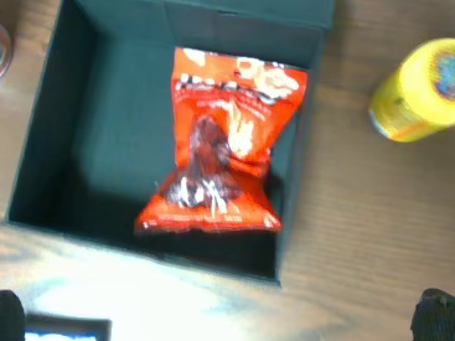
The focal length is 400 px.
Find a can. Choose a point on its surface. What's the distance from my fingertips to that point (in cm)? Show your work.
Where the fingertips would meet: at (214, 321), depth ≈ 9.5 cm
Can: at (433, 96), depth ≈ 25.7 cm
Ahead = object depth - fingertip depth = 25.7 - 9.5 = 16.2 cm
Right of the fingertips ≈ 14.0 cm
Down from the fingertips ≈ -8.5 cm
Straight-line distance = sqrt(ahead^2 + right^2 + down^2) = sqrt(16.2^2 + 14.0^2 + (-8.5)^2) = 23.0 cm
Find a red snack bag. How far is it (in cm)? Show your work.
Position in the image: (237, 94)
Edges: (207, 229), (238, 58)
Span in the image = sqrt((238 - 207)^2 + (229 - 58)^2) = 174 px
Actual span ≈ 14.2 cm
Distance from the camera = focal length * actual span / span in the image = 400 * 14.2 / 174 = 32.6 cm
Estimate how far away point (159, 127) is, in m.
0.36
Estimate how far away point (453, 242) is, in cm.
33.4
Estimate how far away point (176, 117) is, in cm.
33.2
